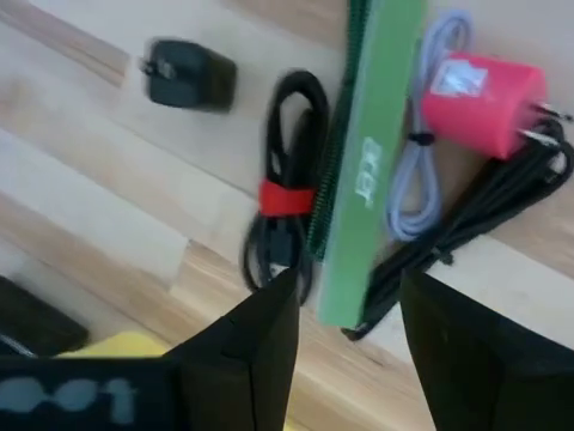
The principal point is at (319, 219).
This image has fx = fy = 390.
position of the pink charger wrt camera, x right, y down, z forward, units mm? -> [65, -53, 157]
